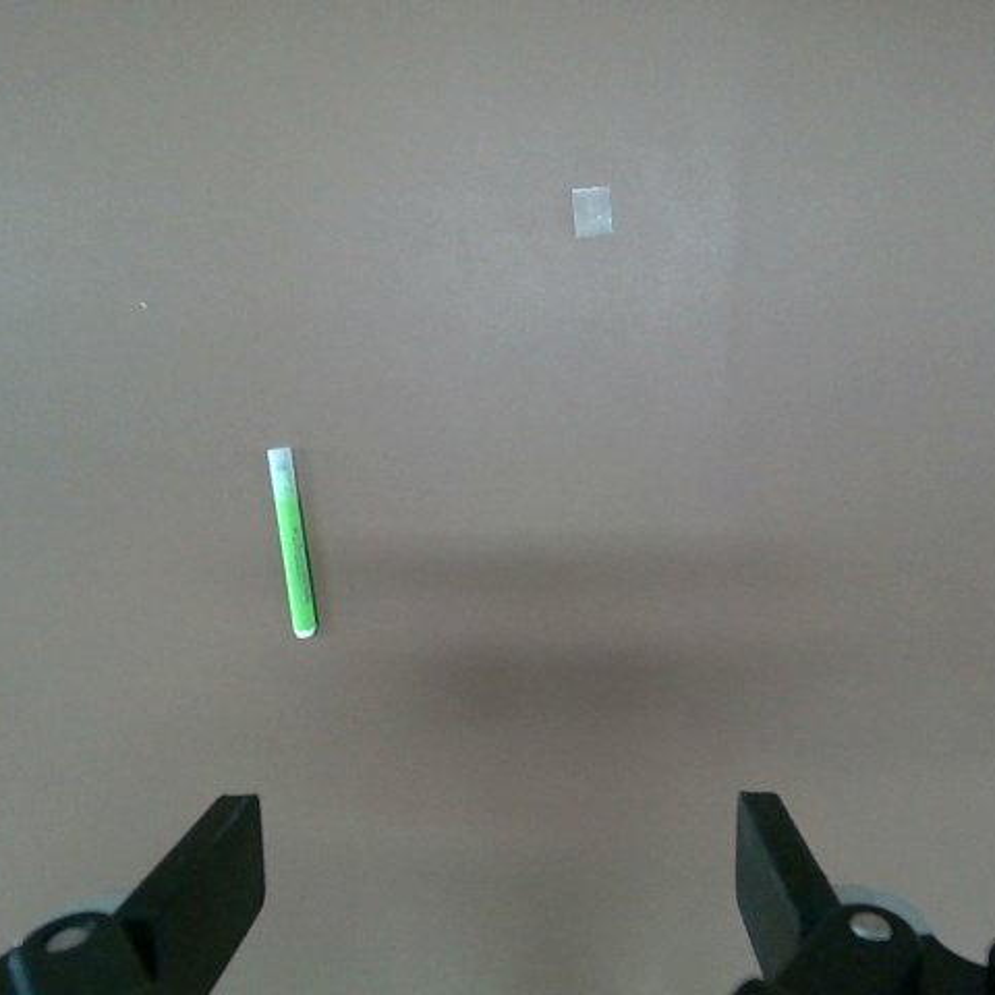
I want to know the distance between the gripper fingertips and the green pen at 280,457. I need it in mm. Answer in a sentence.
The green pen at 280,457 lies roughly 424 mm from the fingertips.

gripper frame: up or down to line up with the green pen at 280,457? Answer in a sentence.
In the gripper's own frame, the vertical direction toward the green pen at 280,457 is up.

